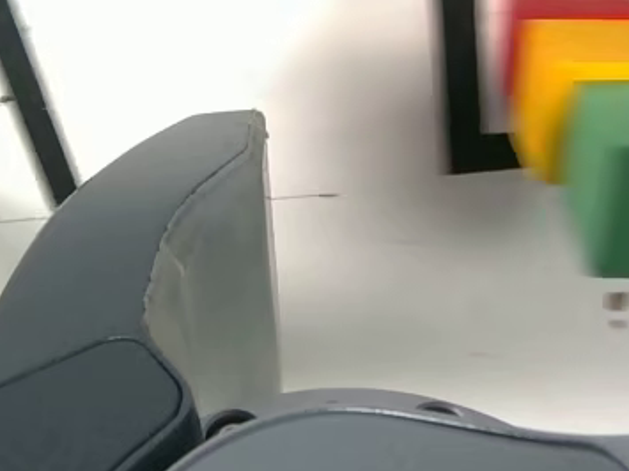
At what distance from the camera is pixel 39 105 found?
30.2 centimetres

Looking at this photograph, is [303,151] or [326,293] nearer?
[303,151]

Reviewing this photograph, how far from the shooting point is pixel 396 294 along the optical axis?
1.142ft

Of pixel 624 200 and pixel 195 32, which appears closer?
pixel 624 200

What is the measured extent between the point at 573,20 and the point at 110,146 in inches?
7.83

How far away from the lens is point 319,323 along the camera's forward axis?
14.24 inches

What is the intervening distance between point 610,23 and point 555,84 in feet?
0.139

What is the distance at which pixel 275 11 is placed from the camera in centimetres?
27.2

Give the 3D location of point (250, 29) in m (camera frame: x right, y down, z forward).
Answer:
(-0.026, -0.084, 0.277)

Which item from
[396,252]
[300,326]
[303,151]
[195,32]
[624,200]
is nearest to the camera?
[624,200]

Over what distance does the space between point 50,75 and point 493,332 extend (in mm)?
245

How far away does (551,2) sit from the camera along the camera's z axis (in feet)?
0.804

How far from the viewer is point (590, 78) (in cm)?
19.7

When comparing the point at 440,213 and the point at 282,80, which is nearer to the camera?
the point at 282,80

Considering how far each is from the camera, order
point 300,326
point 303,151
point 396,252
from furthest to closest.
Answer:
1. point 300,326
2. point 396,252
3. point 303,151

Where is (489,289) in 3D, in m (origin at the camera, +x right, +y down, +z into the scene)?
(0.083, 0.025, 0.342)

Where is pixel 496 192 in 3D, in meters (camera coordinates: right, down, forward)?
(0.080, -0.020, 0.312)

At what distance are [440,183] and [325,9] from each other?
93 millimetres

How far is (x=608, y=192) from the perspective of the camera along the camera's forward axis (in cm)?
17.5

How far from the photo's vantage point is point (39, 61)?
290mm

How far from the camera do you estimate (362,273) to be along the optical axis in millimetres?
342

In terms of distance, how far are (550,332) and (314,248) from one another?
0.407 ft

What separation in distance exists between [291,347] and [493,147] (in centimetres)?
14.9
